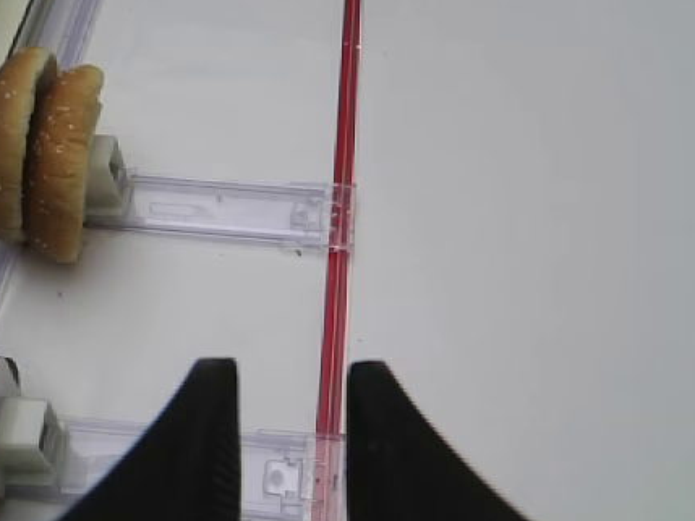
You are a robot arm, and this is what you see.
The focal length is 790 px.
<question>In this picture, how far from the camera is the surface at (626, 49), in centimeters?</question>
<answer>47.3</answer>
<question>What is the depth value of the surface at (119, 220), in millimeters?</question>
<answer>380</answer>
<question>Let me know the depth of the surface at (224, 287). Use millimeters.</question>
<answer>369</answer>
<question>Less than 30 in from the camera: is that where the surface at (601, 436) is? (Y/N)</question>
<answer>Y</answer>
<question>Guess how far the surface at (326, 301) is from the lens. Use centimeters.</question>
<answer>36.8</answer>
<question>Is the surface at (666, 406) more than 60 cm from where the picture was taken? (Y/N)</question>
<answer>N</answer>
